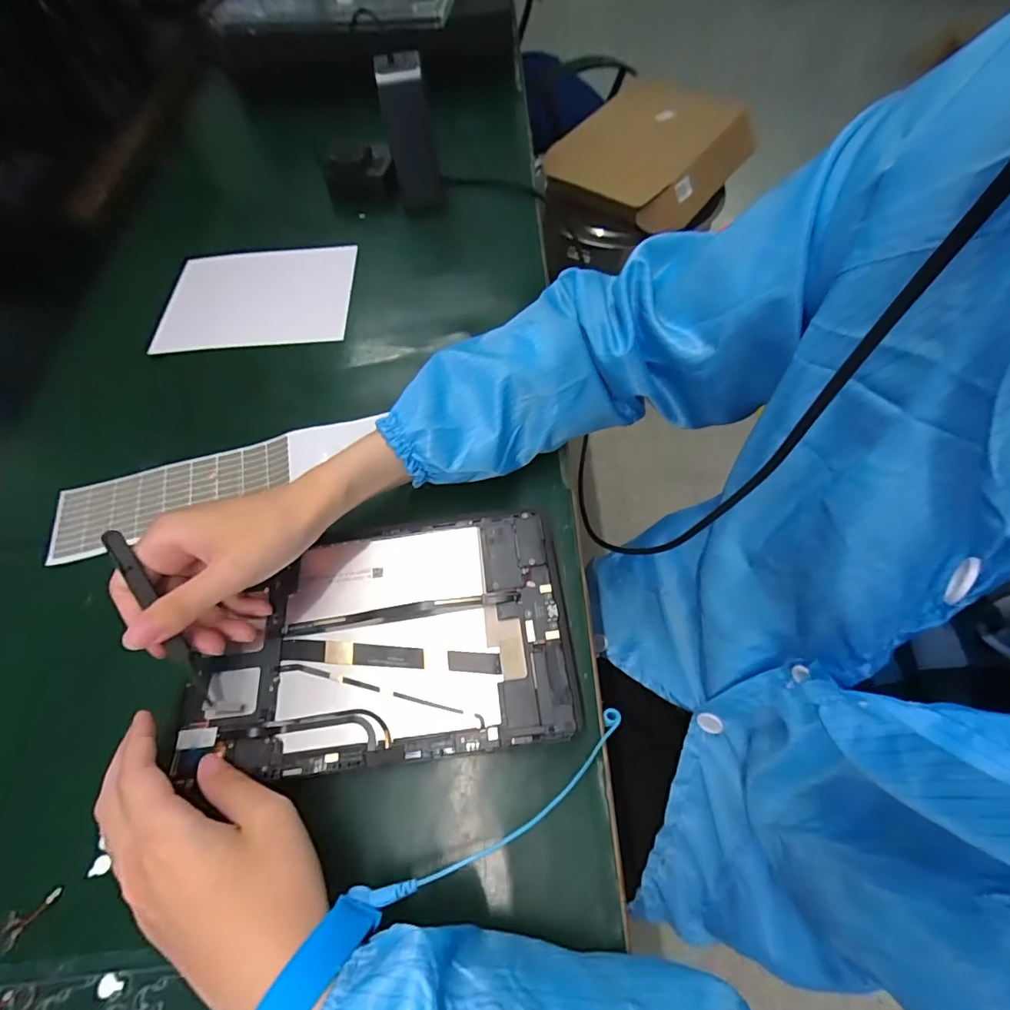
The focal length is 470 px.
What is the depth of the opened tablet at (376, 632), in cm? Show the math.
Edge pixels: (175, 737), (577, 680)
Actual span across the view ≈ 26.3 cm
Apparent span = sqrt((577 - 175)^2 + (737 - 680)^2) = 406 px
Depth = focal length * actual span / apparent span = 470 * 26.3 / 406 = 30.4 cm
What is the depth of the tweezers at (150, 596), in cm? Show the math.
Edge pixels: (105, 532), (212, 702)
Actual span across the view ≈ 11.4 cm
Apparent span = sqrt((212 - 105)^2 + (702 - 532)^2) = 201 px
Depth = focal length * actual span / apparent span = 470 * 11.4 / 201 = 26.7 cm
